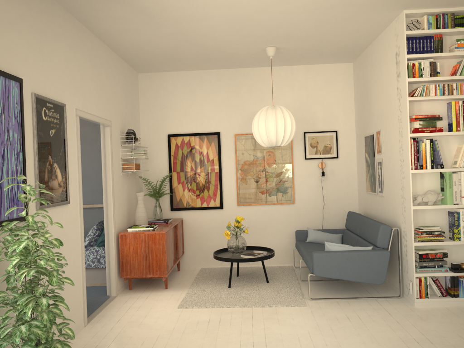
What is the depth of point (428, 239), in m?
4.021
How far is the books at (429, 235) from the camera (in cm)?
401.6
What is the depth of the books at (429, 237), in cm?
405.1
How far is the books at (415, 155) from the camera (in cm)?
404.0
